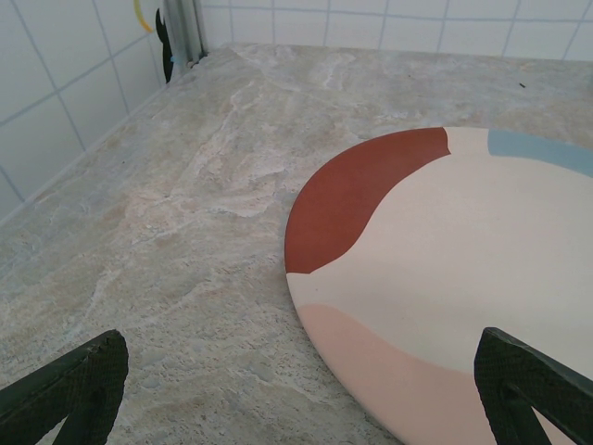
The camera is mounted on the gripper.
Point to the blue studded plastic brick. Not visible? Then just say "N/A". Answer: N/A
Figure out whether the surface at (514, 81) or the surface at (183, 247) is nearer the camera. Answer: The surface at (183, 247).
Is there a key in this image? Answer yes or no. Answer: No.
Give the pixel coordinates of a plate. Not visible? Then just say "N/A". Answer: (445, 269)
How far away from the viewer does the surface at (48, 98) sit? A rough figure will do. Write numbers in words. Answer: Twelve inches.
